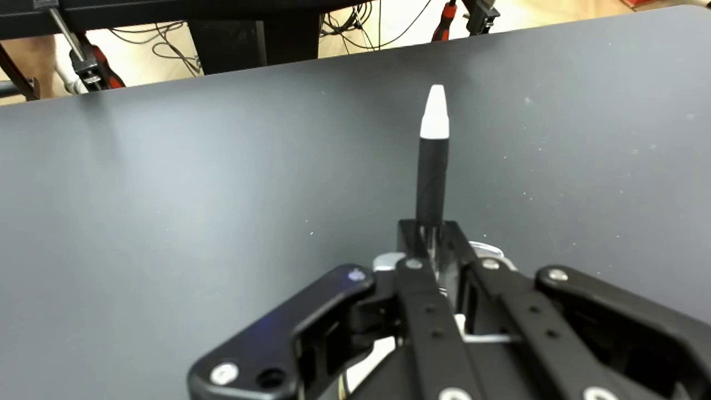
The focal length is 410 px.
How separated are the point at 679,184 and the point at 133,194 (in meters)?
0.544

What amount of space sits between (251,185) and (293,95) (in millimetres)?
120

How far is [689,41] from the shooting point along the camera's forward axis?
1.928ft

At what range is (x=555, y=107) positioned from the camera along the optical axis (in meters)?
0.477

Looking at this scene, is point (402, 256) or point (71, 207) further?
point (71, 207)

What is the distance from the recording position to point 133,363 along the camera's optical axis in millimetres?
281

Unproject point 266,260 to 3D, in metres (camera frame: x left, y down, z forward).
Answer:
(0.074, 0.047, 0.332)

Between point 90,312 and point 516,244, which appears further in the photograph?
point 516,244

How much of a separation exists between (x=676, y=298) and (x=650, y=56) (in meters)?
0.361

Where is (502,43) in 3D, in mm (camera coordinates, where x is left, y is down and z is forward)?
(-188, -207, 529)

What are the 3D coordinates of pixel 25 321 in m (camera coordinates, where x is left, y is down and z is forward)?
(0.233, 0.084, 0.286)

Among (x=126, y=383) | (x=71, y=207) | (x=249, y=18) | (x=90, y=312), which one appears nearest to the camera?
(x=126, y=383)

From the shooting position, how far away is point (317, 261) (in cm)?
33.7

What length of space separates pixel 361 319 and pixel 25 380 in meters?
0.278

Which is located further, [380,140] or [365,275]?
[380,140]

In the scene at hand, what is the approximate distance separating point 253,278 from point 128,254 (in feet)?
0.325

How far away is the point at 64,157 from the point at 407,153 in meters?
0.313

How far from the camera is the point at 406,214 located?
14.68 inches

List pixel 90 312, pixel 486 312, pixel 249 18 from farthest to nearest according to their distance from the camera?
pixel 249 18 > pixel 90 312 > pixel 486 312

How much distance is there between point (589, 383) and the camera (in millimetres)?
73

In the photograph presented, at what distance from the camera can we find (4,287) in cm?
29.7

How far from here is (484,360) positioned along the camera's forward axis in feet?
0.295

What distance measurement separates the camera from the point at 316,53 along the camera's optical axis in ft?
1.855
